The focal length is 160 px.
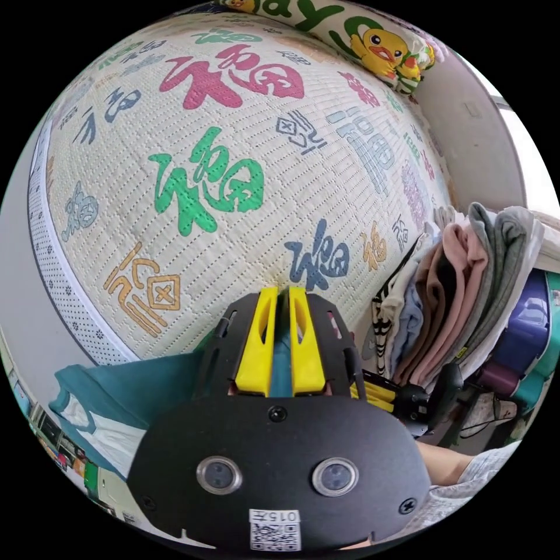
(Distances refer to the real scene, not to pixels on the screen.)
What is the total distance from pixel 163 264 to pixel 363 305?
241 mm

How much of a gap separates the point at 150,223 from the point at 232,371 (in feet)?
0.43

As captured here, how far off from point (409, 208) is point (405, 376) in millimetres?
335

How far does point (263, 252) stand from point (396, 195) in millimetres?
262

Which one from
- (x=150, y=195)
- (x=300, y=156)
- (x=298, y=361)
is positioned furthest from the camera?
(x=300, y=156)

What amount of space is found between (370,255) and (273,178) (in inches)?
6.14

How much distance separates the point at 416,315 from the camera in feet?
0.55

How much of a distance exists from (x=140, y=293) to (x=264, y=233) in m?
0.12

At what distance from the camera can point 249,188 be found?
0.432 ft

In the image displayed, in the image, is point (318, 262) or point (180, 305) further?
point (318, 262)

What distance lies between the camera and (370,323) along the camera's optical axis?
230mm

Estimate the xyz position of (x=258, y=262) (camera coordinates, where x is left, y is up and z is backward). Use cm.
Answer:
(2.2, 2.1, -14.8)

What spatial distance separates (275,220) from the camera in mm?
146

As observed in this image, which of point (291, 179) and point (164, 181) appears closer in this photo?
point (164, 181)

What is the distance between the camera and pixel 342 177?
168 millimetres

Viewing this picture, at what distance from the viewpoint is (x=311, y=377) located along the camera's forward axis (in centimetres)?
6.3

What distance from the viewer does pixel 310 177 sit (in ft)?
0.50

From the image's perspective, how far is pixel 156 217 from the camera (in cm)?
10.5

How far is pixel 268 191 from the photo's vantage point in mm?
139

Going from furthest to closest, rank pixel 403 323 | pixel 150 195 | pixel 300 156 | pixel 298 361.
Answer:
pixel 403 323 > pixel 300 156 > pixel 150 195 > pixel 298 361

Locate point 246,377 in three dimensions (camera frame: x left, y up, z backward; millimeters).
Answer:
(15, -39, -63)

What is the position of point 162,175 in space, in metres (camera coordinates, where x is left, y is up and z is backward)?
(0.104, 0.095, -0.099)
